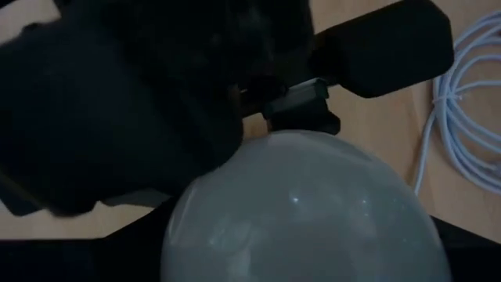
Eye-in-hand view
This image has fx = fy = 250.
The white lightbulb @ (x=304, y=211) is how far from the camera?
Somewhere near 6 centimeters.
